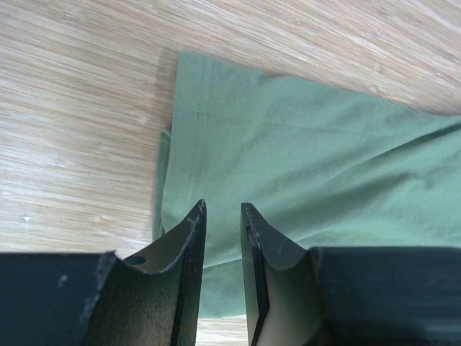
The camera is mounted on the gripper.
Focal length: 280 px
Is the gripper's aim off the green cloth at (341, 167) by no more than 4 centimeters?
nope

